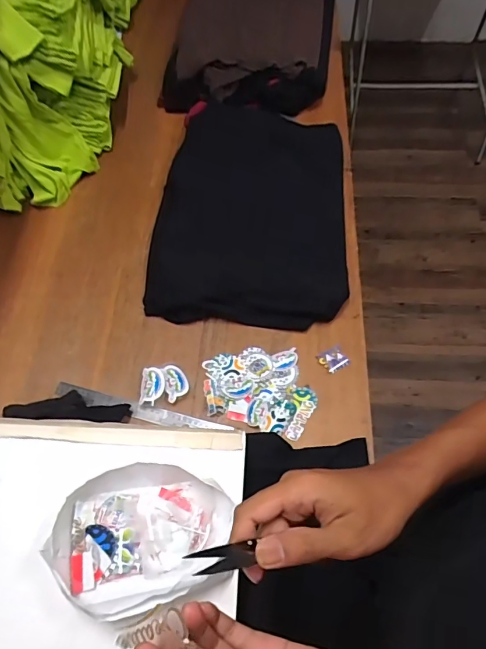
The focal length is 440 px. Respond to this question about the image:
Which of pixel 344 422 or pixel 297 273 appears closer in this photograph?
pixel 344 422

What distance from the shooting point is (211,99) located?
109.8 centimetres

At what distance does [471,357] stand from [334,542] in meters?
1.651

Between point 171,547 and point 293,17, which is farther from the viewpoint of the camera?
point 293,17

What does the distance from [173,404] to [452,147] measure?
217.7 cm

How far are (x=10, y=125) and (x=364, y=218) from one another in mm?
1470

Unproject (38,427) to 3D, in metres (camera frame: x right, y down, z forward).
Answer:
(-0.265, 0.137, 0.571)

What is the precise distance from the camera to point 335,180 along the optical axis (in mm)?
1048

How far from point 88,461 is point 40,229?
593 millimetres

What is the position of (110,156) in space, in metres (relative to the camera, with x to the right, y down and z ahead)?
(-0.295, -0.364, 1.091)

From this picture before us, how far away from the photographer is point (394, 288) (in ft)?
6.117

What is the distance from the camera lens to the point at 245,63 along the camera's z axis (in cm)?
110.7

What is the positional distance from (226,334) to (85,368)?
261mm

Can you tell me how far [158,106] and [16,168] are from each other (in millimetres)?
371

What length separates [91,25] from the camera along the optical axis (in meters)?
1.059

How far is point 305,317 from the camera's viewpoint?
832 mm

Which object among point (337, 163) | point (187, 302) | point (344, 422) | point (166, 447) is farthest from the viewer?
point (337, 163)

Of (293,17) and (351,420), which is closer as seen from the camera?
(351,420)

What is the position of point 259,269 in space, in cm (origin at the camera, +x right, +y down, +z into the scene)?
(3.2, -9.6, 86.6)

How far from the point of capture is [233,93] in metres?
1.095

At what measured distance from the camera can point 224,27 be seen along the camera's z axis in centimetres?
115.4

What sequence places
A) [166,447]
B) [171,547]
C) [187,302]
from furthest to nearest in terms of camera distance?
[187,302]
[166,447]
[171,547]

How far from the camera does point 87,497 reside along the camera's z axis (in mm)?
512
